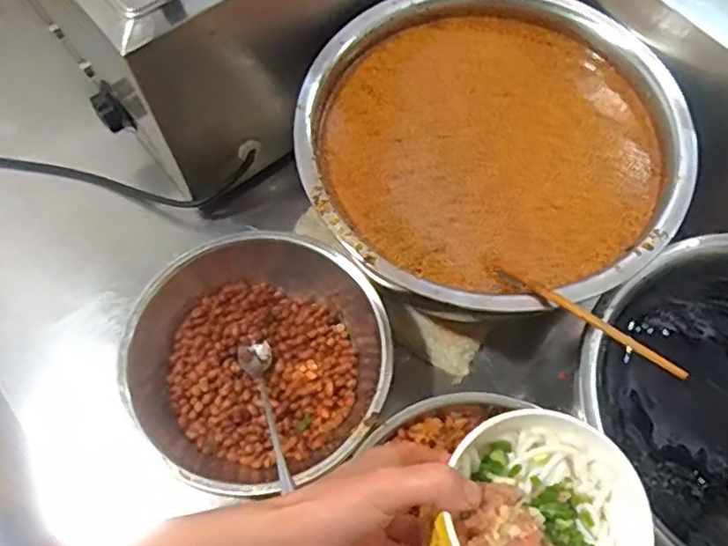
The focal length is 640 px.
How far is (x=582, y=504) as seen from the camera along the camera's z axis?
37.3cm

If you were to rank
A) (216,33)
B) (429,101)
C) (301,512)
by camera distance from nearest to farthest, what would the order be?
(301,512) → (216,33) → (429,101)

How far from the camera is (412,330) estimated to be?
594mm

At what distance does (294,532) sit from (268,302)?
292mm

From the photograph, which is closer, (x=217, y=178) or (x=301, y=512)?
(x=301, y=512)

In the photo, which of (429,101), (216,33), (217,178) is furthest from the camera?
(217,178)

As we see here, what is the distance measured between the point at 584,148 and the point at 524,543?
31.7 centimetres

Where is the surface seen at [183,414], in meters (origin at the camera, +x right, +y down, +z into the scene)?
(-0.154, 0.121, 0.544)

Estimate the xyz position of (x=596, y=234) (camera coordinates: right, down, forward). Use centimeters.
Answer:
(17.9, -2.9, 49.0)

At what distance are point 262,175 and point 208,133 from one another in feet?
0.333

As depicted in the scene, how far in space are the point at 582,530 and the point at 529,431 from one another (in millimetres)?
61

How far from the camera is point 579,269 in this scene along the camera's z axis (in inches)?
18.93

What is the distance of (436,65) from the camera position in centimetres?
55.9

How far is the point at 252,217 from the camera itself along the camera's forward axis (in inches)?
26.57

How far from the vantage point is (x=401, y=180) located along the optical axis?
0.515 meters

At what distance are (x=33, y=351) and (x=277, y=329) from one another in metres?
0.229

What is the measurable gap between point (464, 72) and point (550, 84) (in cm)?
7.4

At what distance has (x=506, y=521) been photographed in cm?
34.4

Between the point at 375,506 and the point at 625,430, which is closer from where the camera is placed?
the point at 375,506

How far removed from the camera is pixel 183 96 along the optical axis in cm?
52.0

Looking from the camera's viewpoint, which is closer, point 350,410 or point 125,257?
point 350,410

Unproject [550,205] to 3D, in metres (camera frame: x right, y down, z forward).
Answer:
(0.146, -0.053, 0.500)

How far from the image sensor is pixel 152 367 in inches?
22.12
